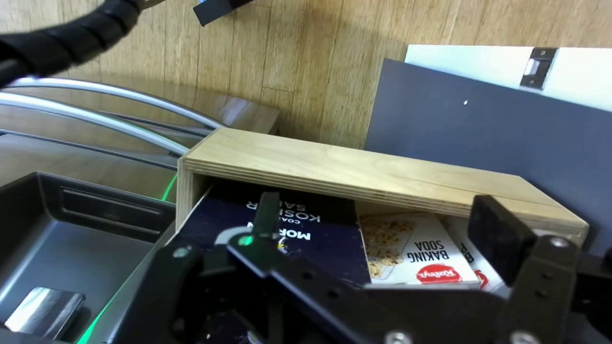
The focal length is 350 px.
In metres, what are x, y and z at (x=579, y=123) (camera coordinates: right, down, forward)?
(0.245, -0.044, 0.316)

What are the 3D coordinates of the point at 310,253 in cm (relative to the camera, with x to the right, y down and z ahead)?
(0.3, 5.5, 23.9)

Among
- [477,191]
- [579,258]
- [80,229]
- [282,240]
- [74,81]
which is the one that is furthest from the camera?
[74,81]

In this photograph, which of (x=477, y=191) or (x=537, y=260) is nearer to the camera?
(x=537, y=260)

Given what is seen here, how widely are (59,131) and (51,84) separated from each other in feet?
1.024

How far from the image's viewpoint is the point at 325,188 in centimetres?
27.7

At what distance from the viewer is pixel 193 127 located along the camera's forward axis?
97.7 cm

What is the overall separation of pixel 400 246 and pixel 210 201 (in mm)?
169

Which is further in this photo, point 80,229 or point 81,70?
point 81,70

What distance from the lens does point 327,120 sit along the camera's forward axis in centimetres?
153.1

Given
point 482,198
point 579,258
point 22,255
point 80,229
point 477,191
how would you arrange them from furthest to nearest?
1. point 80,229
2. point 22,255
3. point 477,191
4. point 482,198
5. point 579,258

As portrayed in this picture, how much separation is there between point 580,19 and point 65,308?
181.9cm

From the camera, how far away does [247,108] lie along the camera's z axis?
135.6cm

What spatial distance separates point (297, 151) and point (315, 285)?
0.808 feet

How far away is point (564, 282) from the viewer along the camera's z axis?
9.0cm

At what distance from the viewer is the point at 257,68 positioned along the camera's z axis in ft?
4.812

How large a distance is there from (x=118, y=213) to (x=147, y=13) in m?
1.124

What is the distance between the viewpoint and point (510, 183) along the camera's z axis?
1.128 feet

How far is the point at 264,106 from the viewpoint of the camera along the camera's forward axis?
57.63 inches

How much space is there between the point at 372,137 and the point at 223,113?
21.54 inches

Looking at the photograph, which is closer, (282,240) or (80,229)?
(282,240)

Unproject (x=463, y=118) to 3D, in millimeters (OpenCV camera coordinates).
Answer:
(250, -85, 561)

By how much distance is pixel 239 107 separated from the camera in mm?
1348
